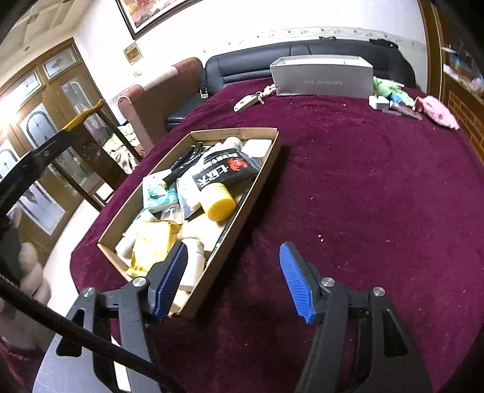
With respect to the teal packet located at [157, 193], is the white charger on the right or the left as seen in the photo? right
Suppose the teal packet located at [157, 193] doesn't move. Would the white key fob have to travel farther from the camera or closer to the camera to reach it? closer
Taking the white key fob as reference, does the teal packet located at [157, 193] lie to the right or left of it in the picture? left
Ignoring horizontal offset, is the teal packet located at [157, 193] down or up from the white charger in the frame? down
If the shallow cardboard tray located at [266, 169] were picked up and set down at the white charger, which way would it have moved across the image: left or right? right
